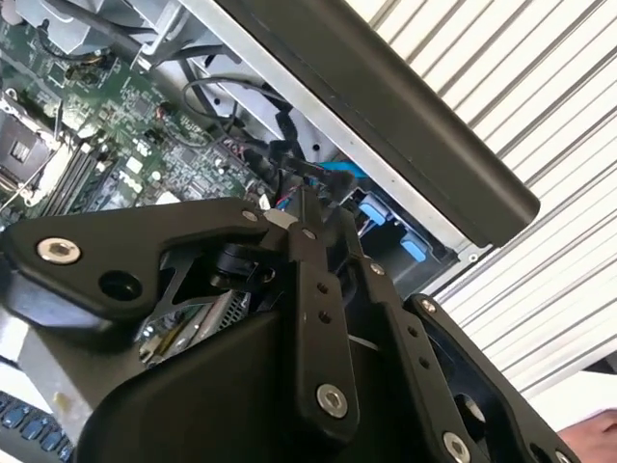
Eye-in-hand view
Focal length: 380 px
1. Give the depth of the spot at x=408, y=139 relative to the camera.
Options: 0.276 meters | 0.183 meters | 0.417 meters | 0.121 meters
0.183 meters
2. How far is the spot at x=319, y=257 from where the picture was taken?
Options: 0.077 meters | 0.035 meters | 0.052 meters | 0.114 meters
0.114 meters
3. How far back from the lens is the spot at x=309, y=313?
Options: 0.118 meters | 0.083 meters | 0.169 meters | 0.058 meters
0.083 meters
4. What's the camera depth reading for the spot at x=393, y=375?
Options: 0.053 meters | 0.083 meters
0.083 meters
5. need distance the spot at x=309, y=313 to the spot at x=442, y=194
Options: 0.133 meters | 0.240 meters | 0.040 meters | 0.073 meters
0.133 meters
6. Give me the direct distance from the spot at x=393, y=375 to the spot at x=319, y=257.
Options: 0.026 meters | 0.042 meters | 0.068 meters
0.042 meters
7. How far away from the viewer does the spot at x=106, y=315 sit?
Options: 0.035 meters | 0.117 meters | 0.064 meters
0.064 meters
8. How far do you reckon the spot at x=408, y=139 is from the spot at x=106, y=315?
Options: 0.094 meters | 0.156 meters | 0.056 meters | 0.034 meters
0.156 meters
